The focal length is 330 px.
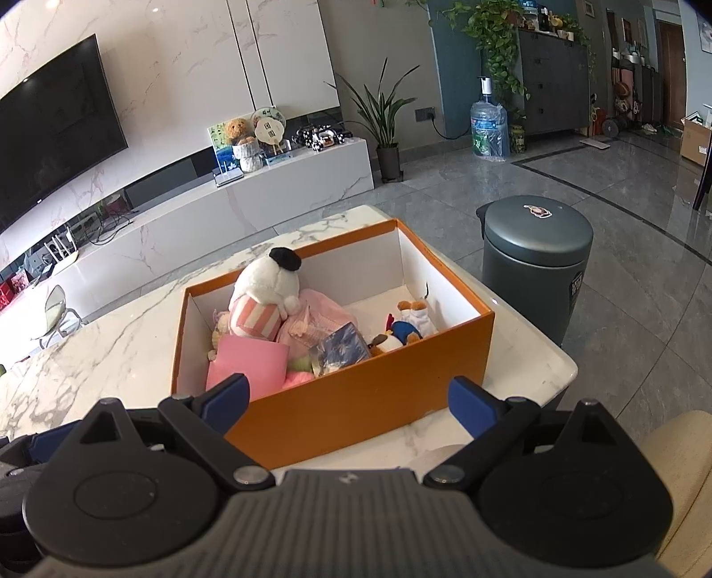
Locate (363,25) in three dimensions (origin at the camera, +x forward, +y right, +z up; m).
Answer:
(1.468, 0.079, 1.616)

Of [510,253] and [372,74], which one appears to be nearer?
[510,253]

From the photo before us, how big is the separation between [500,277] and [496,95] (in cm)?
193.5

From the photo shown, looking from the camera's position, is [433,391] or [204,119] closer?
[433,391]

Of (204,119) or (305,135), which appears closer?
(204,119)

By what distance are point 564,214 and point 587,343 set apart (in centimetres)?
42.9

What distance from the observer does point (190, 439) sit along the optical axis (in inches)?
2.60

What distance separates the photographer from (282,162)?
1561mm

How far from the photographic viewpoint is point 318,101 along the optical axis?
1.639m

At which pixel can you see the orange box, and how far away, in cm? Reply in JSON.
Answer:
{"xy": [356, 400], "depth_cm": 27.0}

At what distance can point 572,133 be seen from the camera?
2.346m

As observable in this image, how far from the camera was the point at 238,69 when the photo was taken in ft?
4.454

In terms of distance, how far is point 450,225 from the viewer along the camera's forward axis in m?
1.388

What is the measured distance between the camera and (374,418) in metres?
0.293

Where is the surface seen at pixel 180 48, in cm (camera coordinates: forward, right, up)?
(115.4, -85.4, 126.4)

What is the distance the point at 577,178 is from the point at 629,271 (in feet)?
3.233

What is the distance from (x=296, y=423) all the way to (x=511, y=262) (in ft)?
1.641

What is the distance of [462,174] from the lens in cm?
180.8
